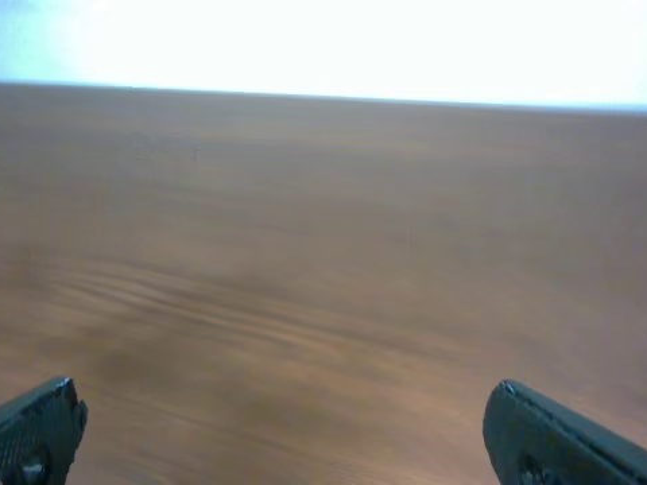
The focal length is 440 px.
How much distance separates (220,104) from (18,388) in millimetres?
444

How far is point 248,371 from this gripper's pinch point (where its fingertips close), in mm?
195

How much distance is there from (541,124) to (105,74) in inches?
25.25

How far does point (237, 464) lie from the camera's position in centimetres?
23.5

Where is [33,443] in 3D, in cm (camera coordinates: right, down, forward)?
(-5.2, 3.6, 7.3)

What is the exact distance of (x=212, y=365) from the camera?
0.283 metres

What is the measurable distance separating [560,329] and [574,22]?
38.9cm

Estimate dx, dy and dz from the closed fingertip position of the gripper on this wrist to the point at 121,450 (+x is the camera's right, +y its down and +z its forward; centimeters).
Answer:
(-10.7, 8.5, 14.6)

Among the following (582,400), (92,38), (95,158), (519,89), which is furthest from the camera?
(92,38)

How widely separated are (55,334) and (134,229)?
0.123 metres

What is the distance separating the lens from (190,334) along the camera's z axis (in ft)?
0.990

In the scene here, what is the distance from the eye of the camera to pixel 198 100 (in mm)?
615

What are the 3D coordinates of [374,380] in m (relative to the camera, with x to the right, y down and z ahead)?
(0.030, 0.085, 0.274)

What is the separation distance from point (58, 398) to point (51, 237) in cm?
36.9

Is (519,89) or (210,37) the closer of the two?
(519,89)

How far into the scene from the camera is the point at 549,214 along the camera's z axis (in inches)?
15.54

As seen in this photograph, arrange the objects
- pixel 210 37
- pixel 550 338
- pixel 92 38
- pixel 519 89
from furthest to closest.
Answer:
pixel 92 38 → pixel 210 37 → pixel 519 89 → pixel 550 338

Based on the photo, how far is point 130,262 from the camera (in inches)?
14.13

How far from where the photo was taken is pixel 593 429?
0.242 feet

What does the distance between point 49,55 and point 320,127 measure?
1.657 feet

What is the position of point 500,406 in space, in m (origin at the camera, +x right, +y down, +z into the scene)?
(0.036, 0.034, 0.093)

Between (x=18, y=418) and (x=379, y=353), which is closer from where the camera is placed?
(x=18, y=418)

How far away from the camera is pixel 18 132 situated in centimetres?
55.9

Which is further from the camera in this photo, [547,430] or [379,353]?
[379,353]

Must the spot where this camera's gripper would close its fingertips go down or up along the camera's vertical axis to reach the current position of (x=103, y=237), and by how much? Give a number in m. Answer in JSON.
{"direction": "up", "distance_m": 0.039}

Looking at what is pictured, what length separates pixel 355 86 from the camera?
611 millimetres

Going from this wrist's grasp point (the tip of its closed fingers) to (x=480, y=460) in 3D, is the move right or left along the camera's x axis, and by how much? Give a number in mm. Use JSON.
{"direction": "right", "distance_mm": 91}
